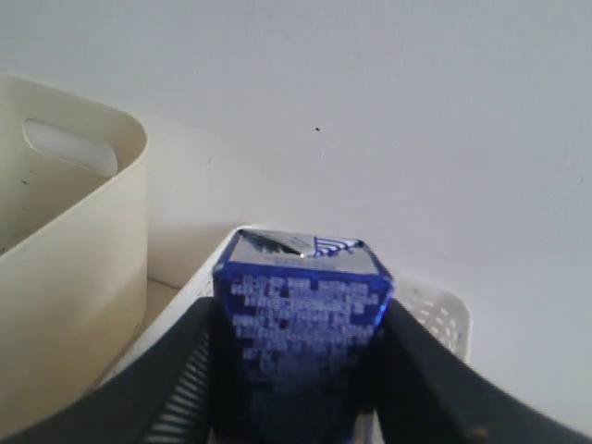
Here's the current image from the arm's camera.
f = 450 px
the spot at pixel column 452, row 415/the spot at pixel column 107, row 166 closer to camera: The spot at pixel column 452, row 415
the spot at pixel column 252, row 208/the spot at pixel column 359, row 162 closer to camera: The spot at pixel column 359, row 162
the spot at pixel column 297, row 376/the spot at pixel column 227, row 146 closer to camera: The spot at pixel column 297, row 376
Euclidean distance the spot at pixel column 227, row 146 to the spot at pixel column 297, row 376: 0.192 m
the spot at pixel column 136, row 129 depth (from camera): 0.267 m
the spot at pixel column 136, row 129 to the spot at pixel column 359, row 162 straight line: 0.131 m
